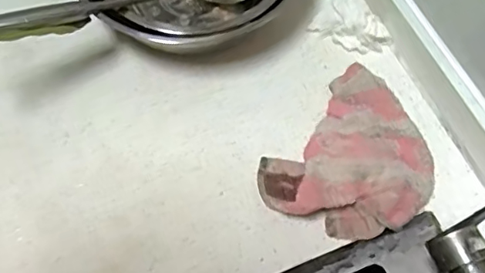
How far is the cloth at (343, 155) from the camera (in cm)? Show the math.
Edge pixels: (386, 84), (270, 209)
Real size ~ 16.1 cm
Apparent size = sqrt((386 - 270)**2 + (209 - 84)**2) = 171 px
Focal length ~ 540 px
Depth = focal length * real size / apparent size = 540 * 16.1 / 171 = 50.8 cm
